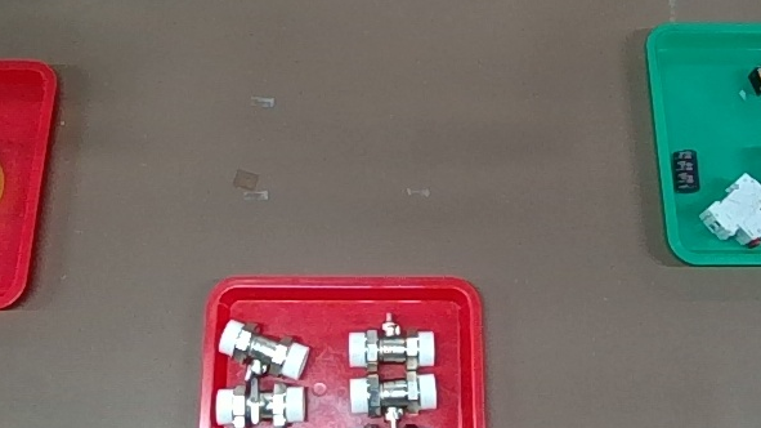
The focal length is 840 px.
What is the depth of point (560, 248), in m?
1.08
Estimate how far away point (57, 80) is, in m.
1.16
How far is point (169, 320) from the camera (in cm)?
104.9
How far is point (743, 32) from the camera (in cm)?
115.2
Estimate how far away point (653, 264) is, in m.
1.07
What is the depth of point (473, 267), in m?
1.07
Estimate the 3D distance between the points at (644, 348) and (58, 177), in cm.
78.5
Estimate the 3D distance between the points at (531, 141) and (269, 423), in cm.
49.5
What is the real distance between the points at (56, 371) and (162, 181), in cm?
26.9
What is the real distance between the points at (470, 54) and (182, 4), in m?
0.41
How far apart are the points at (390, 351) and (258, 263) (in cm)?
20.7
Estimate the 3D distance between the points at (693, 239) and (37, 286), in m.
0.84
